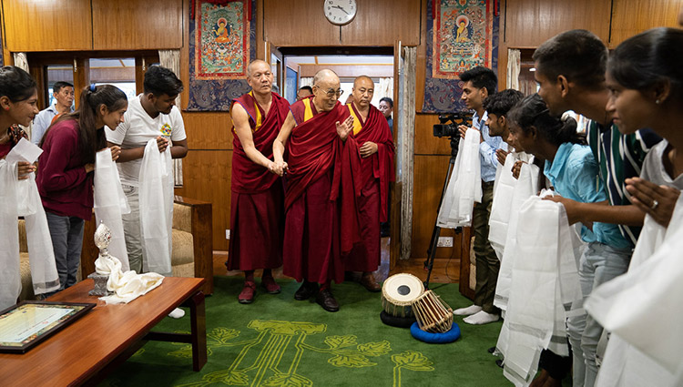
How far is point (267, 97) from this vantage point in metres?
3.21

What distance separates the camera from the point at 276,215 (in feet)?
10.8

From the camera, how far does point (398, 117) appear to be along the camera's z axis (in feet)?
13.4

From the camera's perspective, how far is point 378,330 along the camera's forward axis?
267 centimetres

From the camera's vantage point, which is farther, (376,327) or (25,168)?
(376,327)

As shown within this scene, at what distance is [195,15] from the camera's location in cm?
442

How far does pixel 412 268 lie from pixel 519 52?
7.24 feet

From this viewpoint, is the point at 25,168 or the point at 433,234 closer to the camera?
the point at 25,168

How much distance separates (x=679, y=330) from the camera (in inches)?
32.6

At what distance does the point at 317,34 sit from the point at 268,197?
1.91 meters

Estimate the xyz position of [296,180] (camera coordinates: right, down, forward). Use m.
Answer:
(-0.30, -0.09, 3.08)

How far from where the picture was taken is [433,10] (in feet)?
13.9

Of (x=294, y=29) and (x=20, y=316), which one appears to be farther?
(x=294, y=29)

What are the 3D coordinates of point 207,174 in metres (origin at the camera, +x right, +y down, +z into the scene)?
(-1.34, -0.19, 4.61)

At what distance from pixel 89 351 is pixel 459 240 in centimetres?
310

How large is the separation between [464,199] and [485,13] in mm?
2294

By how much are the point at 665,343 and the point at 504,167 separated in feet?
4.68

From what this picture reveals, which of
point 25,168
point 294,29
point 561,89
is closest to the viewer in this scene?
point 561,89

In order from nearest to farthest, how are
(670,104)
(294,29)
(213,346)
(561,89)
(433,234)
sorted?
(670,104) < (561,89) < (213,346) < (433,234) < (294,29)

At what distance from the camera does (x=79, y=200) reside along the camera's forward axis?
90.4 inches

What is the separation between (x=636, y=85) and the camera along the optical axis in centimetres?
102

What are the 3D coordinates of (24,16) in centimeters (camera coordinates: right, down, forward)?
(-317, -177, 461)

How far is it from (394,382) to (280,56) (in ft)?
10.7
